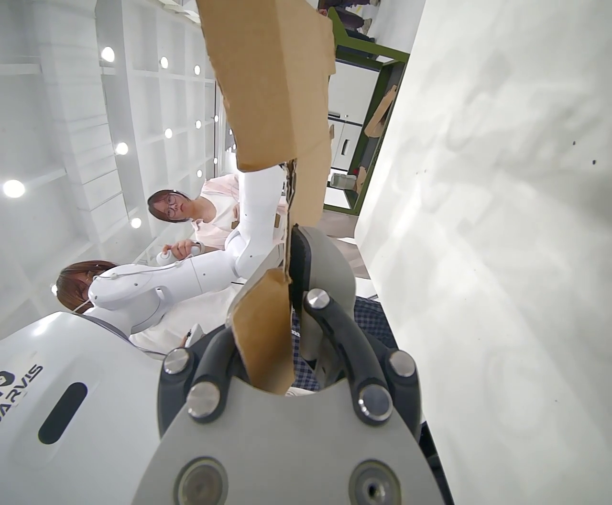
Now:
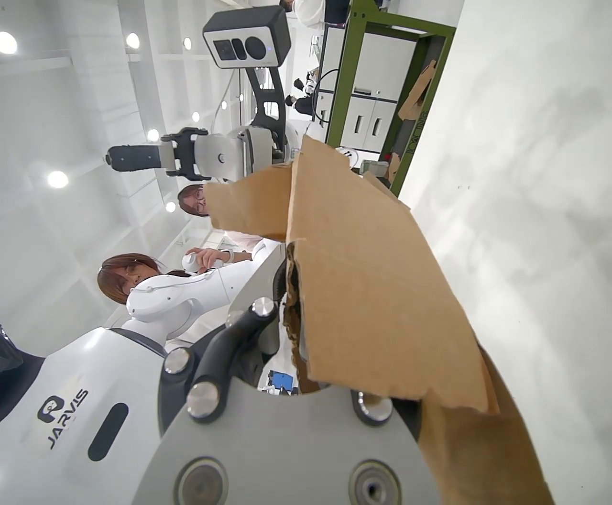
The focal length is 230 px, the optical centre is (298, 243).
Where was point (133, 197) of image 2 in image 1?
[94, 211]
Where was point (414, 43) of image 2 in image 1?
[378, 71]
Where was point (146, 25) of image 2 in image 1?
[123, 40]
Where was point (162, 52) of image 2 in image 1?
[137, 68]
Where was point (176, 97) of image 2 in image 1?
[149, 113]
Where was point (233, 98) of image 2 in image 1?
[208, 118]
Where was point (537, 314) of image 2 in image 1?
[487, 254]
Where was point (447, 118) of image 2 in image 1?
[404, 118]
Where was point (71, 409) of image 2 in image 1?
[23, 384]
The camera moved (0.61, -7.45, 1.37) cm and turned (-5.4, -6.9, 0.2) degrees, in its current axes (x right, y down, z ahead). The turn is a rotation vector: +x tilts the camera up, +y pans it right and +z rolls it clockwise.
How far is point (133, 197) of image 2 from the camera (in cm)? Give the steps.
Match in image 1: (94, 211)
Lens distortion: too large to triangulate
Depth ~ 395.9 cm
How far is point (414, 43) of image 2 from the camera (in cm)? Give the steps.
Match in image 1: (378, 71)
Lens distortion: too large to triangulate
Depth ~ 93.6 cm
